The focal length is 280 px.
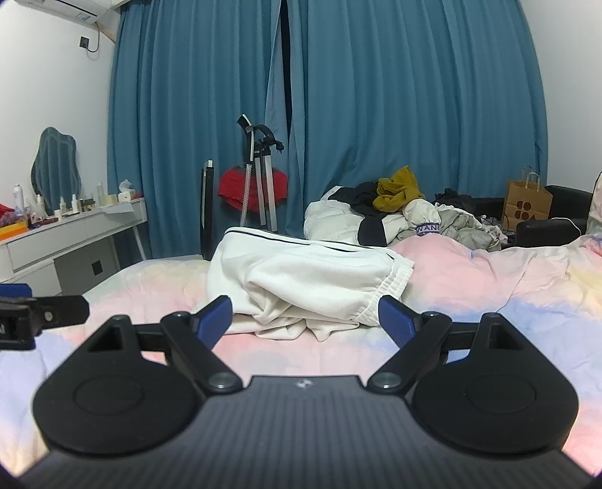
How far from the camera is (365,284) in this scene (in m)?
0.446

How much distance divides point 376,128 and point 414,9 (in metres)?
0.932

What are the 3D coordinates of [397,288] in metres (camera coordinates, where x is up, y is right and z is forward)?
(-0.086, 0.151, 0.446)

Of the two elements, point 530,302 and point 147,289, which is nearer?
point 530,302

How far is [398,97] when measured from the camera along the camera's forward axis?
1465mm

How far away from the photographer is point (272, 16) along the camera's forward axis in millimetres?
1402

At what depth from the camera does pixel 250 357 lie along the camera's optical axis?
14.12 inches

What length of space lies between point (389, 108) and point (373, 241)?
35.07 inches

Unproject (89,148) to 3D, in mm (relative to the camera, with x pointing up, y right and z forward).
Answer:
(661, -1617, 1537)

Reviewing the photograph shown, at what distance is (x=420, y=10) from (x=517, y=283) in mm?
1794

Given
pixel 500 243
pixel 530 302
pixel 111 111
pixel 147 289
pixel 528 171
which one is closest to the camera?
pixel 530 302

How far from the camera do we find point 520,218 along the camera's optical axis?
1281 mm

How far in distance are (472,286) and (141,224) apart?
81.77 inches

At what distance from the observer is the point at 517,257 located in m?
0.542

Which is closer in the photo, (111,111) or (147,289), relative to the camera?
(147,289)

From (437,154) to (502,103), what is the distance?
640mm

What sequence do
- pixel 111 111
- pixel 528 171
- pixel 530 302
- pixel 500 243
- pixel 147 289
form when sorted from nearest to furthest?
pixel 530 302
pixel 147 289
pixel 500 243
pixel 528 171
pixel 111 111

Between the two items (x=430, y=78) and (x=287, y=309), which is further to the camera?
(x=430, y=78)

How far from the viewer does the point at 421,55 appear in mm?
1364

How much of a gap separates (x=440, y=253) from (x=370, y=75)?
1.334 metres

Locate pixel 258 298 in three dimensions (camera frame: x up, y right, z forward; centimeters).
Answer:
(-9.7, -7.7, 43.2)

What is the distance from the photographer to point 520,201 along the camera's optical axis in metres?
1.259

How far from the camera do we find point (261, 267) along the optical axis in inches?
17.38
